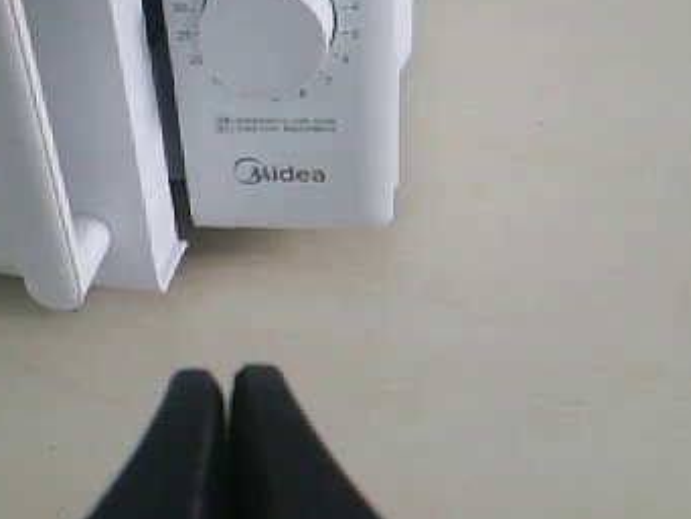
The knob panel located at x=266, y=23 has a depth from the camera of 12.8 in.
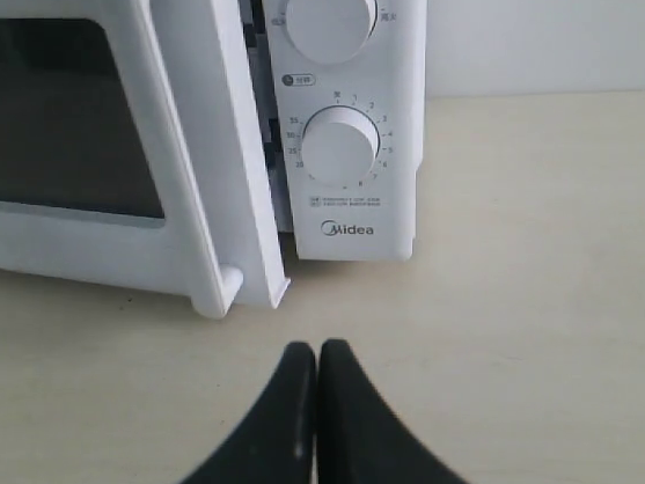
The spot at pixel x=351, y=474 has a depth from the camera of 2.9 in.
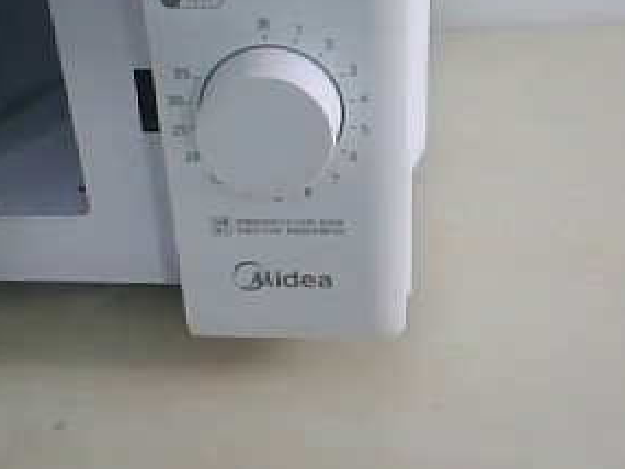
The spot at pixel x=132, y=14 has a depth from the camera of 13.2 in.
